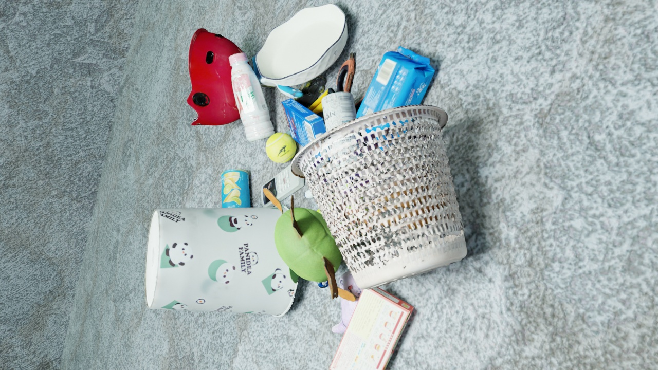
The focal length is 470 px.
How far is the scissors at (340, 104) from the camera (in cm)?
88.5
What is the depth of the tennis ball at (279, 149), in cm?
100.8
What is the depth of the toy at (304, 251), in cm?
73.2
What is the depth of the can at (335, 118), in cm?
82.8
